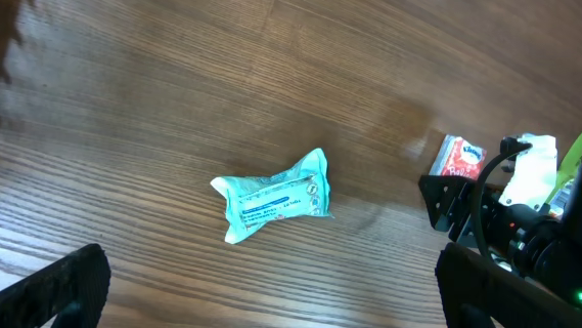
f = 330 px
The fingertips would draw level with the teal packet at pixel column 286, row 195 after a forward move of 8.2 inches.
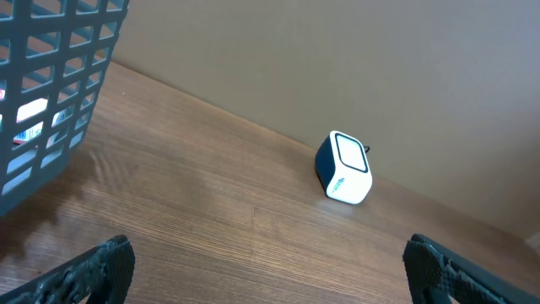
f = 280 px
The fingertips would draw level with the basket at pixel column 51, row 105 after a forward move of 5.3 inches.
